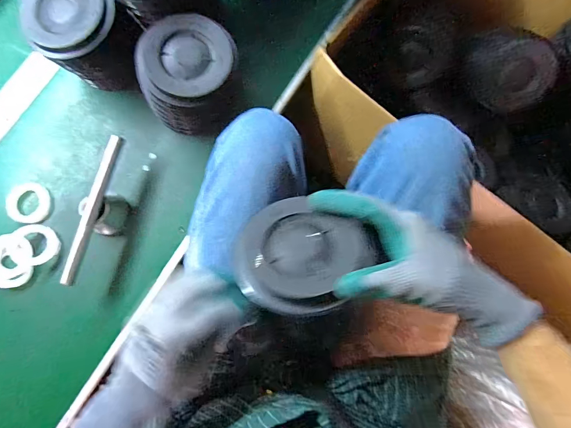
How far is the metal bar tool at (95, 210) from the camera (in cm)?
49.0
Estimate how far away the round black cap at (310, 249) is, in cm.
33.7
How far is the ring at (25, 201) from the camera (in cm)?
51.5
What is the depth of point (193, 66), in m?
0.429
